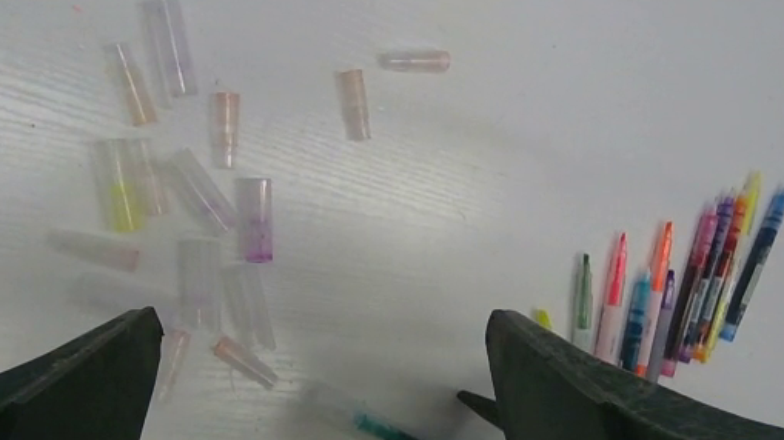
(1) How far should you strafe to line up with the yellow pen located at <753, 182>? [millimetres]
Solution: Right 286 millimetres.
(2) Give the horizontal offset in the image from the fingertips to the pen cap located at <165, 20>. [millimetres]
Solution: Left 69 millimetres.
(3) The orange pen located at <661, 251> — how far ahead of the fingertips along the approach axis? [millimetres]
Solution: 160 millimetres.
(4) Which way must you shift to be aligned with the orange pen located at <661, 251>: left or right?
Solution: Right.
